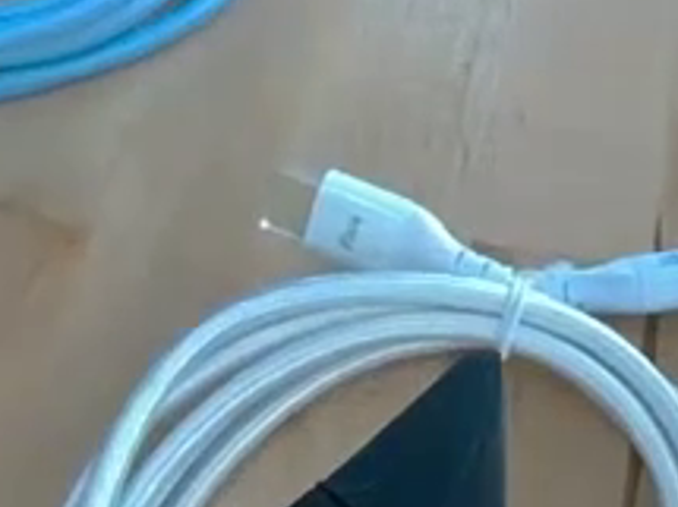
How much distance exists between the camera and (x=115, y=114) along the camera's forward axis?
26.7 centimetres

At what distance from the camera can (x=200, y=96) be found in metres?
0.27

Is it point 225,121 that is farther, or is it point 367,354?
point 225,121

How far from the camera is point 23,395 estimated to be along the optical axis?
237 millimetres

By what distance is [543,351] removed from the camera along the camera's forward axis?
20.9 cm

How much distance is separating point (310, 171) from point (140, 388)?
69 mm

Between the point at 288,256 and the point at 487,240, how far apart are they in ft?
0.15

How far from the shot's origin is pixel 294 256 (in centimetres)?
24.5

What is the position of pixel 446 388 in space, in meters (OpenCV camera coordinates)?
(0.010, 0.013, 0.096)

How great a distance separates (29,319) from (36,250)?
17 mm

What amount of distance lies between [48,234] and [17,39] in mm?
49

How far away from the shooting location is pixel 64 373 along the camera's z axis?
238 mm

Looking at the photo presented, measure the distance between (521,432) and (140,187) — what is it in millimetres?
108

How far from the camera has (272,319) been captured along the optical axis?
21.9 centimetres

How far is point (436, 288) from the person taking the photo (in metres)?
0.22

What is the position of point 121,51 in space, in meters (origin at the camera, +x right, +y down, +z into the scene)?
(-0.052, -0.050, 0.269)

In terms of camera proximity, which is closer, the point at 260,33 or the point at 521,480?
the point at 521,480

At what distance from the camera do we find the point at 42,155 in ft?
0.86

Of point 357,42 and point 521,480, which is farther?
point 357,42

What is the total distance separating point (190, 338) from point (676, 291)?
104 millimetres

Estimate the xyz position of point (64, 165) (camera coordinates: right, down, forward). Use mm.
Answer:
(-63, -21, 262)
